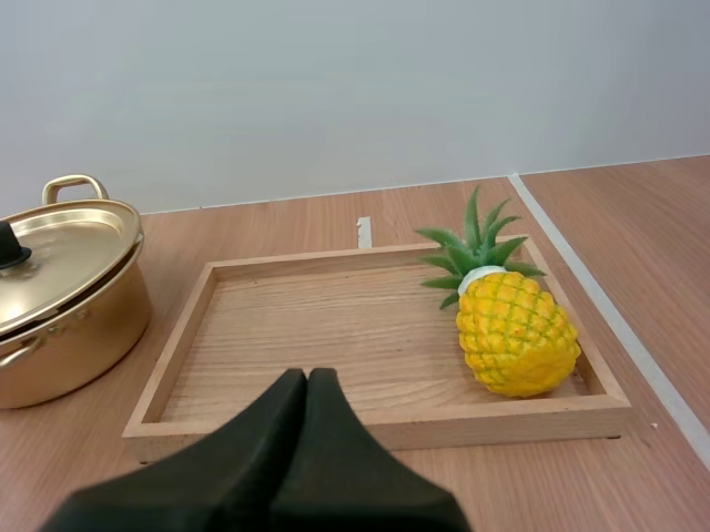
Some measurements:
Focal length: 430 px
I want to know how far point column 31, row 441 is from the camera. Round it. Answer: It's roughly 26cm from the lens.
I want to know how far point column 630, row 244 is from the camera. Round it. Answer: It's roughly 35cm from the lens.
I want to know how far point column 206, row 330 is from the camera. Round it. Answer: It's roughly 31cm from the lens.
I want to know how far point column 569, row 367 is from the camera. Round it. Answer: It's roughly 21cm from the lens.
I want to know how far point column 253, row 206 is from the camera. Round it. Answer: It's roughly 48cm from the lens.
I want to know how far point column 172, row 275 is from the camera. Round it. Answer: It's roughly 39cm from the lens.
